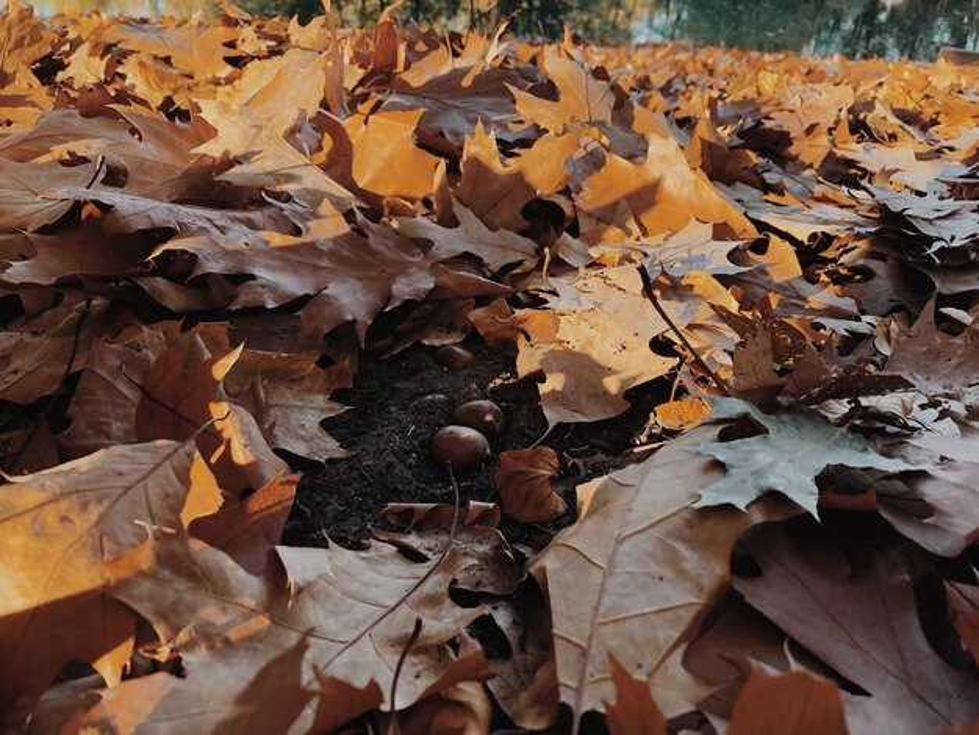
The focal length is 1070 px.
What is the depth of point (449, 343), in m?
0.459
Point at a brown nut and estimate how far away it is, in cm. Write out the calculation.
Pixel: (460, 448)
Edge pixels: (432, 441), (488, 454)
Span in pixels = sqrt((488 - 432)**2 + (454 - 441)**2) = 57 px
Real span ~ 2.1 cm
Depth = focal length * real span / span in pixels = 1070 * 2.1 / 57 = 39.4 cm
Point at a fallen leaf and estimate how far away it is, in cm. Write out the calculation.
Pixel: (640, 577)
Edge pixels: (577, 718), (702, 427)
Span in pixels = sqrt((702 - 577)**2 + (718 - 427)**2) = 317 px
Real span ~ 8.8 cm
Depth = focal length * real span / span in pixels = 1070 * 8.8 / 317 = 29.7 cm
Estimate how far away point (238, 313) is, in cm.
43.4
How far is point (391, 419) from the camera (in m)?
0.412
